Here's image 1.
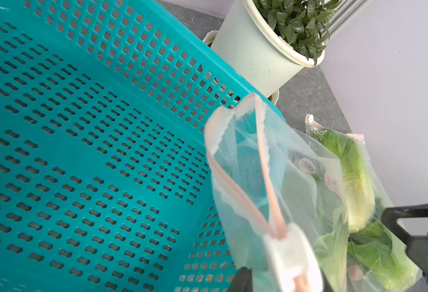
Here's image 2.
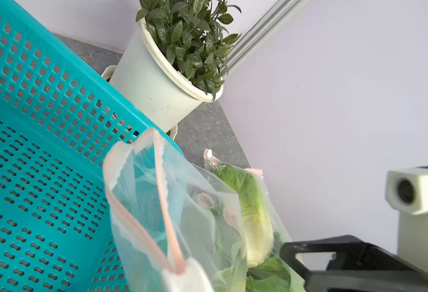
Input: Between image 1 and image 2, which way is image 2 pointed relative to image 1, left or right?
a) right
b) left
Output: a
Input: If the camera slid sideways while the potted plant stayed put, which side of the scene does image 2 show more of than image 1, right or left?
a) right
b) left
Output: a
